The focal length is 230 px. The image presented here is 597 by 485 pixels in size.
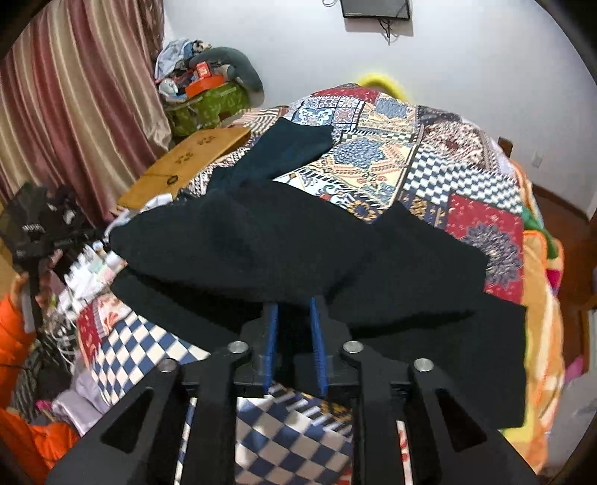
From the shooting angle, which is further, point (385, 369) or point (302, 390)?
point (302, 390)

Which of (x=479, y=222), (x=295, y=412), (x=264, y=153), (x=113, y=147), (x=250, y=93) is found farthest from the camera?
(x=250, y=93)

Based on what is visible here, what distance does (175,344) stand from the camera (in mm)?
154

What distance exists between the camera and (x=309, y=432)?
11.2 centimetres

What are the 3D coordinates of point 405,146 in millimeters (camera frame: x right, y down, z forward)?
(225, -201, 388)

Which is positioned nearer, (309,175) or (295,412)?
(295,412)

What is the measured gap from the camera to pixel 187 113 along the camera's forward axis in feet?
4.387

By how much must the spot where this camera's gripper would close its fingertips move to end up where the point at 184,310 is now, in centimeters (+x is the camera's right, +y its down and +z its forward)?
(-9.2, 1.7, 4.7)

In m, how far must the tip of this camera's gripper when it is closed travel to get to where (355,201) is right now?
0.227

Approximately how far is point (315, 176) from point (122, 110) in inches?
65.38

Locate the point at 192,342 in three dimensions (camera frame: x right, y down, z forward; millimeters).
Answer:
(-76, 73, 155)

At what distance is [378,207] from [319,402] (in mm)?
269

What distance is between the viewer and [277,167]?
42.3cm

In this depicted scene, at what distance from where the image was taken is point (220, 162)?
565mm

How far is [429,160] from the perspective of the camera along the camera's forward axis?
36.2 centimetres

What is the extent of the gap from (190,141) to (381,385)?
1031 millimetres

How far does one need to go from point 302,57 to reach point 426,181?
139.4 cm

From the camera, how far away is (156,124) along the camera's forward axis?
137.6cm

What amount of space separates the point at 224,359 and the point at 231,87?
1.789 metres

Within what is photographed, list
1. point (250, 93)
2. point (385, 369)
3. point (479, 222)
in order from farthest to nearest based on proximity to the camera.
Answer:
point (250, 93)
point (479, 222)
point (385, 369)

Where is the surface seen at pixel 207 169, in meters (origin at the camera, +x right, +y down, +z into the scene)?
(-0.210, -0.193, 0.527)

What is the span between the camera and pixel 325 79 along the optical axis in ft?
3.999

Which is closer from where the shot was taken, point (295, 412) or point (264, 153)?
point (295, 412)

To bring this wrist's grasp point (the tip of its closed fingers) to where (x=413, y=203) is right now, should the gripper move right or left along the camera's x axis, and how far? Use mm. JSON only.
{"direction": "right", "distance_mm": 195}

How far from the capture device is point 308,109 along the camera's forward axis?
66.0 cm

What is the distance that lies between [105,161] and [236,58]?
1138 millimetres

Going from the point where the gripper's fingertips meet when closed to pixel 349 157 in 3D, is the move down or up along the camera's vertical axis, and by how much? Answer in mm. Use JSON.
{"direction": "up", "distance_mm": 199}
